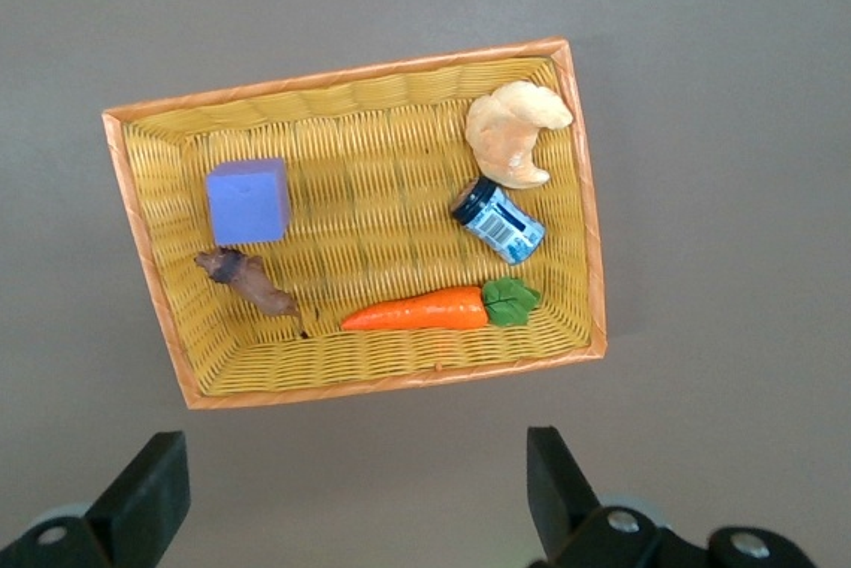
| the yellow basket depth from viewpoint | 49.9 centimetres. |
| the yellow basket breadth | 39.5 centimetres. |
